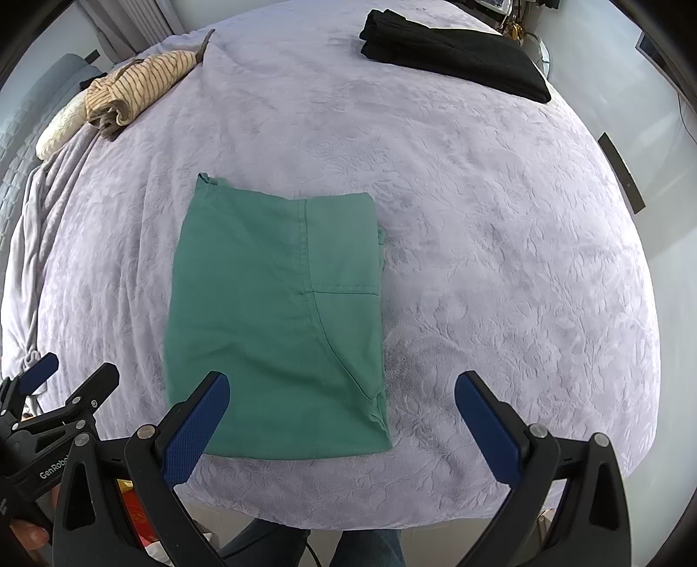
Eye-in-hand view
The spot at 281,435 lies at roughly 10 in from the camera.
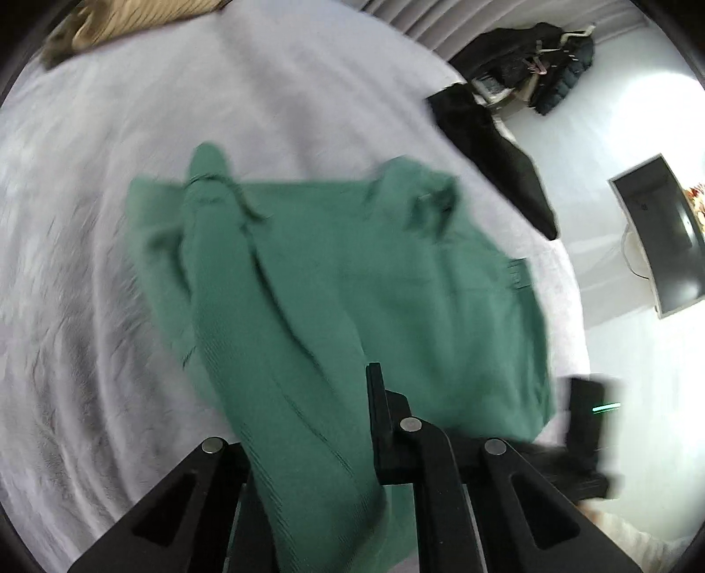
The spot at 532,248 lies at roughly 18 in from the camera.
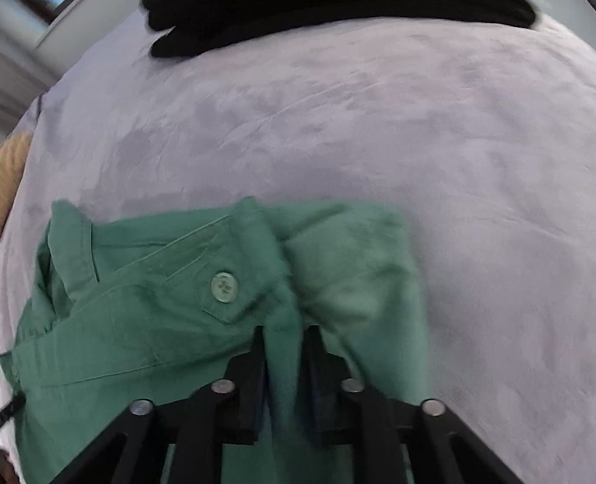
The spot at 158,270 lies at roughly 5 in from the camera.
